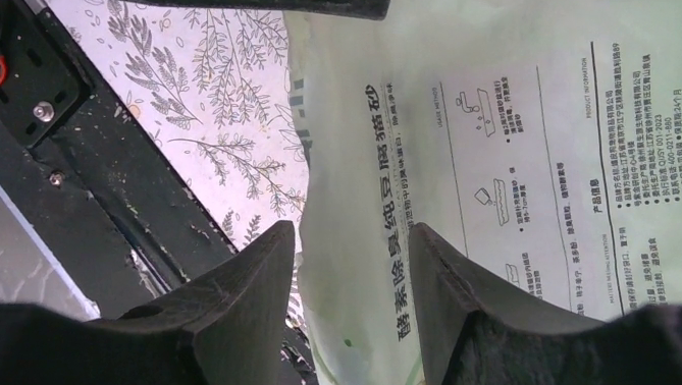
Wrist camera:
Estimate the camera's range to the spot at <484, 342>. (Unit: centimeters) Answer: 6.2 cm
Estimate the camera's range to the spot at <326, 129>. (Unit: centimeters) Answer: 15.6 cm
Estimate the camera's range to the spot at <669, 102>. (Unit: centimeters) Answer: 20.3 cm
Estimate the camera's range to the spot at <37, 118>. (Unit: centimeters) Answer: 32.3 cm
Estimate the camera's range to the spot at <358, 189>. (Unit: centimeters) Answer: 17.1 cm
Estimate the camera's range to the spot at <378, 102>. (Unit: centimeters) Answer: 19.4 cm
